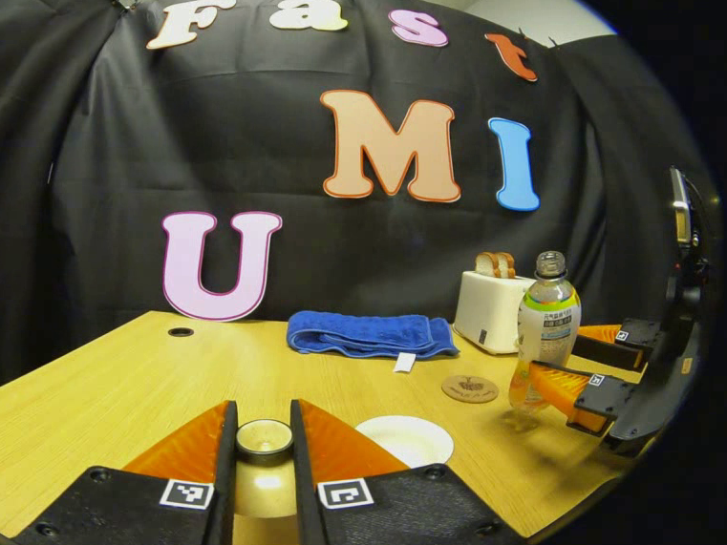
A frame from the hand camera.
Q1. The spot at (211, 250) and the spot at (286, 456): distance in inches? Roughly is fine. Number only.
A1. 27

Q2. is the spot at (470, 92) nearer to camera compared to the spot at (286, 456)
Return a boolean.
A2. false

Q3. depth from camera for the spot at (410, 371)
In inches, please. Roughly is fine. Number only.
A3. 19

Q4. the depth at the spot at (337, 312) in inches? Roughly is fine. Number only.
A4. 30

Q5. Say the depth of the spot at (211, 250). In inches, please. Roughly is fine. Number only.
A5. 27

